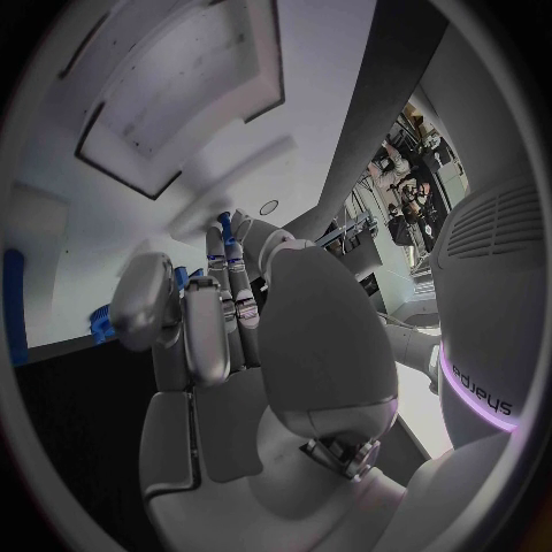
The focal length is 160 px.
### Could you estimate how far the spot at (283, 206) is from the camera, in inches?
7.3in

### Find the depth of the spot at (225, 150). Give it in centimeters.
7.7cm

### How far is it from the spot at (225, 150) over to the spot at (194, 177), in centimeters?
2.4cm

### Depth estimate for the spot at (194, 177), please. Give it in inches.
3.3in

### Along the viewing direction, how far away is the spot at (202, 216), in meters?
0.115m

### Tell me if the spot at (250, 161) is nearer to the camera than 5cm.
no

